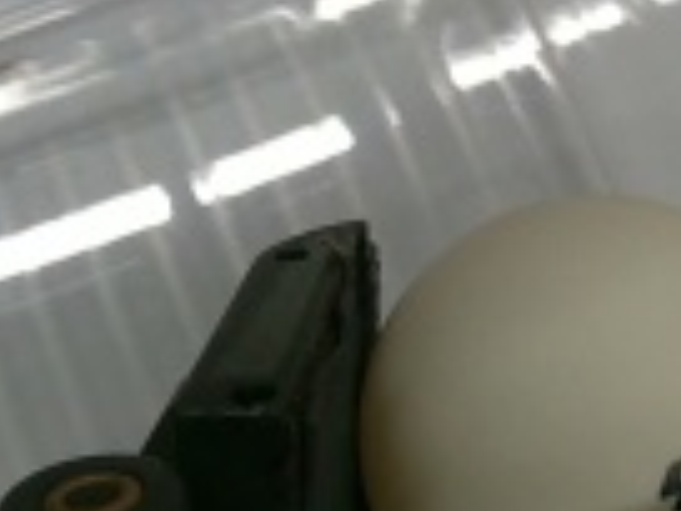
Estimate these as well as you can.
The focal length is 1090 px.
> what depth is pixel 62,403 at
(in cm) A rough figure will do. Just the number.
17
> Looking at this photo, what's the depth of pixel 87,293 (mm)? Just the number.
175
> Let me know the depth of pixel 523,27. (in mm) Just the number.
181
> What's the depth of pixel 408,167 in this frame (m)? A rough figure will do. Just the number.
0.18
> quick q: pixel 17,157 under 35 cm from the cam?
yes
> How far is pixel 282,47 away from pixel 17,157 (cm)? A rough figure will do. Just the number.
5
